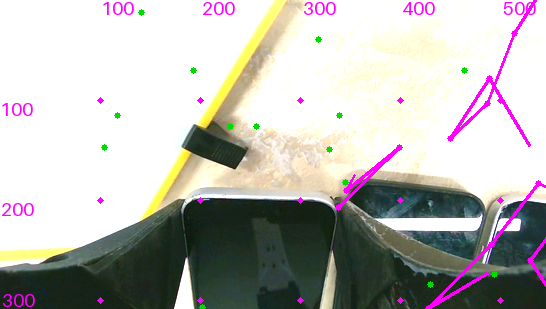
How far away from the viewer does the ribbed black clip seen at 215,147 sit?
About 13.5 centimetres.
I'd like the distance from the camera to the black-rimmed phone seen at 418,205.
About 15.0 centimetres.
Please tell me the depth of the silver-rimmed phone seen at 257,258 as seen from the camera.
About 13.4 centimetres.
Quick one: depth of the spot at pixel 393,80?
About 14.9 centimetres.
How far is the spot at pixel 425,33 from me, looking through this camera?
About 14.3 centimetres.
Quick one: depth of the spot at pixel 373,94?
About 15.2 centimetres.
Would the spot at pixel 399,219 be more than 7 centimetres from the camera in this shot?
Yes.
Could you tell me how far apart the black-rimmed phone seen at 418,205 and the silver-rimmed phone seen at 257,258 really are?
About 9.1 centimetres.
